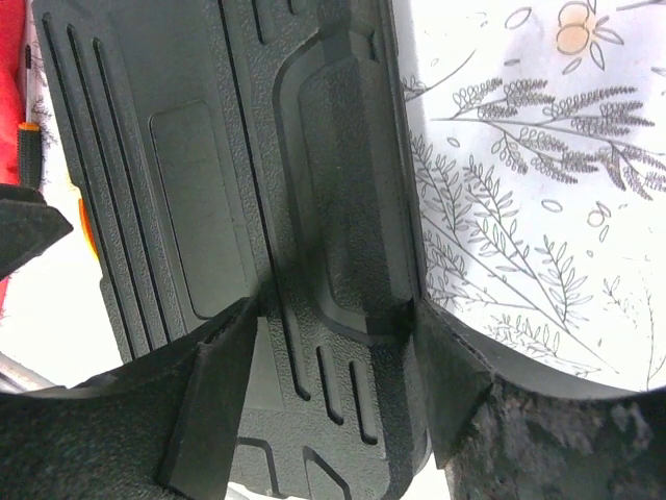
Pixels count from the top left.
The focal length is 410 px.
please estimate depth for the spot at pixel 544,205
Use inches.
6.4in
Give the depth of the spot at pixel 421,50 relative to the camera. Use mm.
169mm
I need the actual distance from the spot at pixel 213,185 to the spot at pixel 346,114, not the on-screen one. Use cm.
5.4cm
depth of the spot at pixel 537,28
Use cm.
15.1cm
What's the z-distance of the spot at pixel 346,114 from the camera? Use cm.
11.7cm
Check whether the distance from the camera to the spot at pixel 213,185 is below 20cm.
yep
